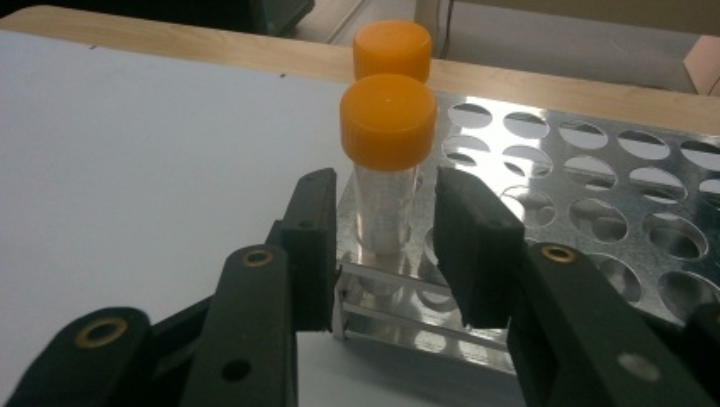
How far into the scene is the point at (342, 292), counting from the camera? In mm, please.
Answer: Roughly 128 mm from the viewpoint.
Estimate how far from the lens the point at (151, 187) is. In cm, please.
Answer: Close to 23.6 cm.
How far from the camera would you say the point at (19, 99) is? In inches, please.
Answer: Maybe 11.8 in.
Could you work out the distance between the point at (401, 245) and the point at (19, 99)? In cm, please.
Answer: 36.3 cm
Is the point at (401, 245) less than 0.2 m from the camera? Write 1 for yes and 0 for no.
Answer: 1
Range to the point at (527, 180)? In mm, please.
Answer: It's roughly 136 mm from the lens.
